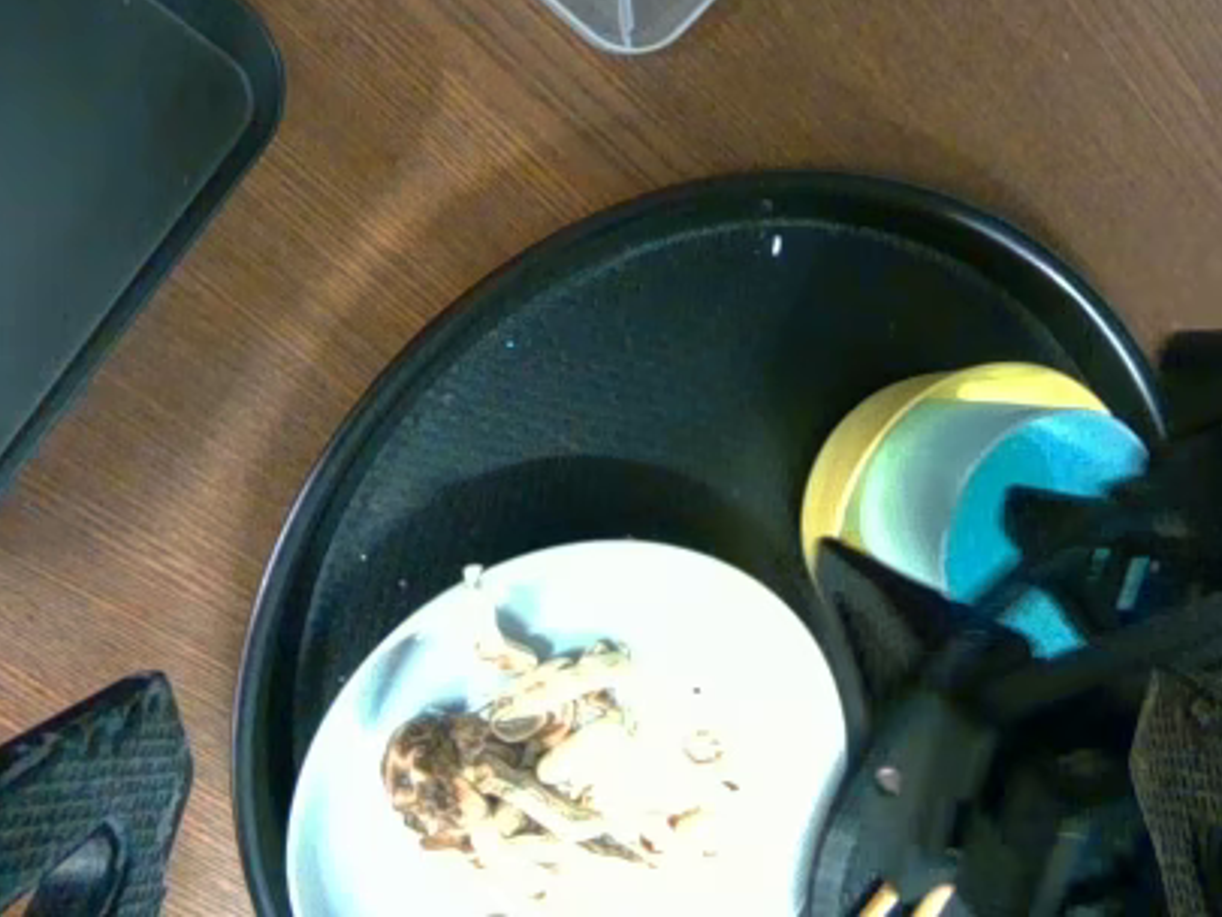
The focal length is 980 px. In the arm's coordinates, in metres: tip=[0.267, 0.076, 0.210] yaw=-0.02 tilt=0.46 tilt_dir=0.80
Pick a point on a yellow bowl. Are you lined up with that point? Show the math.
Yellow bowl: pixel (1006, 384)
Spot straight below the gripper: (440, 398)
Gap right in the picture ~ 0.171 m
Gap up in the picture ~ 0.005 m
Picture right, in the arm's axes = (cos(yaw), sin(yaw)) = (cos(-0.02), sin(-0.02)) = (1.000, -0.020)
Picture up, in the arm's axes = (-sin(yaw), cos(yaw)) = (0.020, 1.000)
Move = gap right * picture right + gap up * picture up = 0.171 * (1.000, -0.020) + 0.005 * (0.020, 1.000) = (0.171, 0.002) m
Goal = tip + move = (0.267, 0.076) + (0.171, 0.002) = (0.438, 0.078) m
Length of the move = sqrt(0.171**2 + 0.002**2) = 0.171 m
Lined up (within 0.02 m)? 0.171 >= 0.02, so no
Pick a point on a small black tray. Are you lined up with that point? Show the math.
Small black tray: pixel (617, 402)
Spot straight below the gripper: (440, 398)
Gap right in the picture ~ 0.057 m
Gap up in the picture ~ -0.004 m
Picture right, in the arm's axes = (cos(yaw), sin(yaw)) = (cos(-0.02), sin(-0.02)) = (1.000, -0.020)
Picture up, in the arm's axes = (-sin(yaw), cos(yaw)) = (0.020, 1.000)
Move = gap right * picture right + gap up * picture up = 0.057 * (1.000, -0.020) + (-0.004) * (0.020, 1.000) = (0.057, -0.005) m
Goal = tip + move = (0.267, 0.076) + (0.057, -0.005) = (0.324, 0.071) m
Length of the move = sqrt(0.057**2 + (-0.005)**2) = 0.057 m
Lined up (within 0.02 m)? 0.057 >= 0.02, so no
